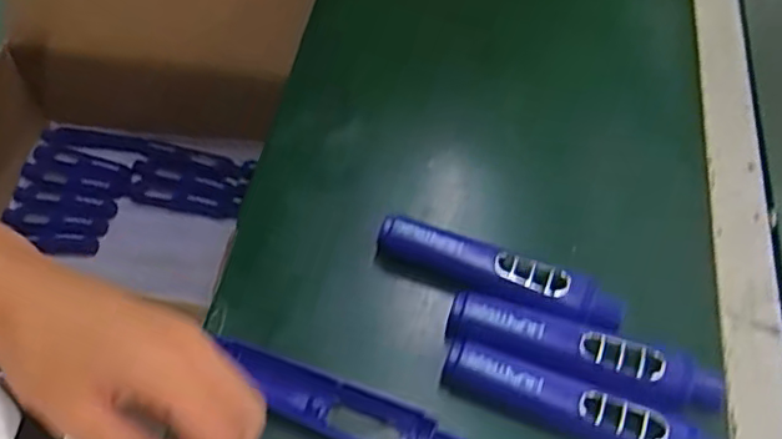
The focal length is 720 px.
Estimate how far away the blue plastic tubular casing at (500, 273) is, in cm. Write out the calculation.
Edges: (377, 236), (623, 315)
Physical size ≈ 18.2 cm
Size in pixels = sqrt((623 - 377)^2 + (315 - 236)^2) = 258 px
Depth = focal length * physical size / size in pixels = 720 * 18.2 / 258 = 50.8 cm
